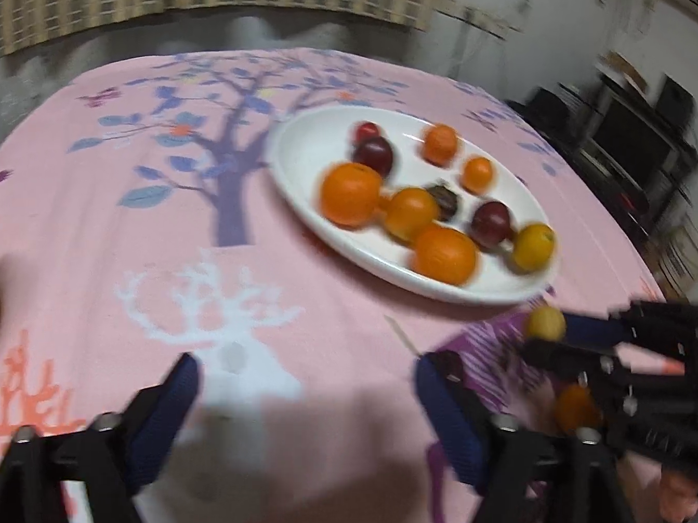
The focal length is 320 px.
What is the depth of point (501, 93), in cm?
100.0
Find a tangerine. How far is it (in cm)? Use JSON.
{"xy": [349, 193], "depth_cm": 19.2}
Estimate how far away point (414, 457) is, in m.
0.132
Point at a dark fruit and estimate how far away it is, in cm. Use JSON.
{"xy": [490, 226], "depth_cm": 20.4}
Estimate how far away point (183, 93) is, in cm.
34.0
